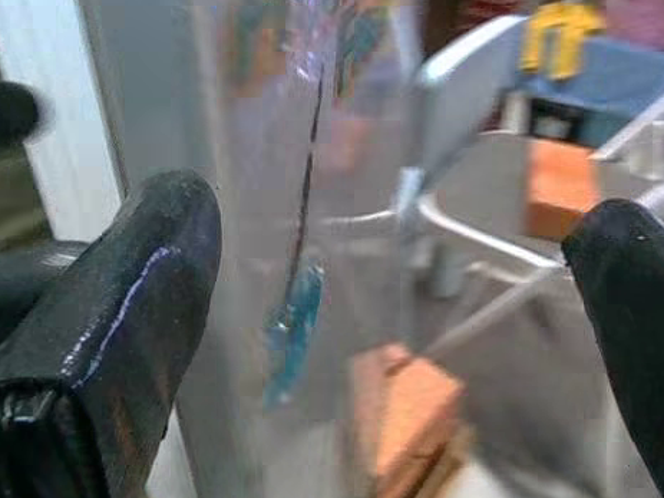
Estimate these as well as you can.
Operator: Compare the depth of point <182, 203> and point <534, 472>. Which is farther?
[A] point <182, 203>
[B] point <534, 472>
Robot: B
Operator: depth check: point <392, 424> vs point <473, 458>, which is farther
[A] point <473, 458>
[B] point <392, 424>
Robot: A
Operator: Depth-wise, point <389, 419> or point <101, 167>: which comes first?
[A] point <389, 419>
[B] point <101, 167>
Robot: B
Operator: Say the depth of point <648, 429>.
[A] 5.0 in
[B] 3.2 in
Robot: B
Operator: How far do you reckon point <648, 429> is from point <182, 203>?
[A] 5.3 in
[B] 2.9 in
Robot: B
